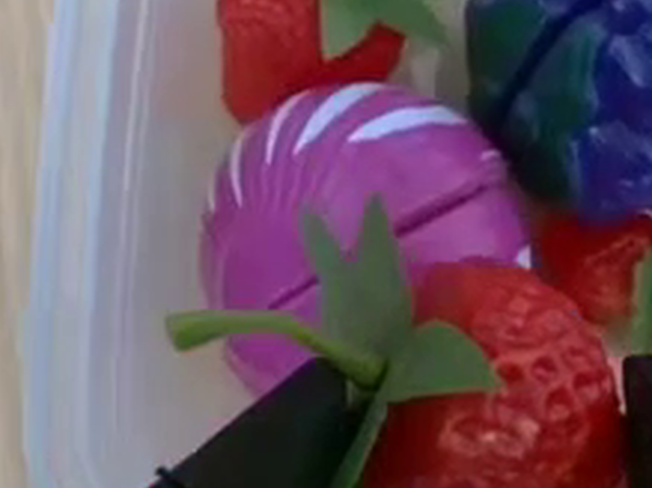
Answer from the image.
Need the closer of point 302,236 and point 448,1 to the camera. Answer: I'd say point 302,236.
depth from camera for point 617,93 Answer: Maybe 13.1 centimetres.
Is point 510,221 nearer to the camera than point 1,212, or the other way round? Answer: Point 510,221, I think.
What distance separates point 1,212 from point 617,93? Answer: About 11.2 centimetres.
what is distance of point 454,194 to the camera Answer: Maybe 13.2 centimetres.
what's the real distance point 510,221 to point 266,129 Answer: Best guess: 3.8 centimetres.
